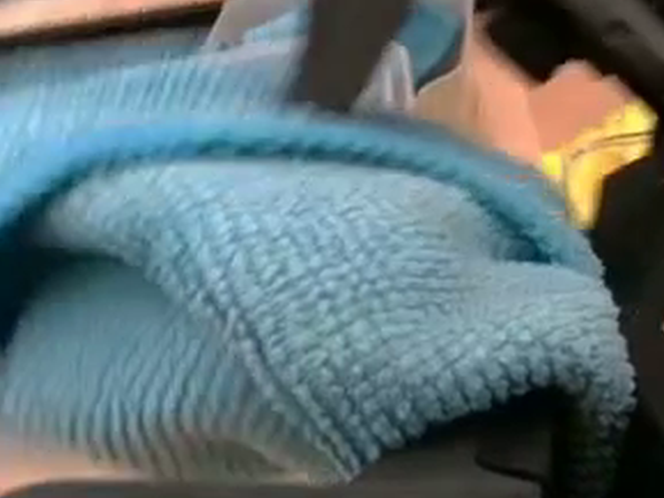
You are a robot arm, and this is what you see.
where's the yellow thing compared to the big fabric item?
behind it, to the right
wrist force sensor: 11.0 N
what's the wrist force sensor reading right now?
the wrist force sensor reads 11.0 N.
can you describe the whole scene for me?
a ribbed, fluffy light blue cloth with a darker blue edge fills most of the view, bunched and folded over. behind it there's a pale, see-through looking item, a dark strip and a bit of bright yellow on the right. the shot is a bit blurry and there are dark shapes around the right and bottom edges.
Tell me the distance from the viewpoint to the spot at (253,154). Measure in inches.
The distance between the camera and the spot at (253,154) comes out to 3.7 inches.
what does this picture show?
it's a blurry close-up of a folded, textured light blue cloth with some other objects partly visible behind it.
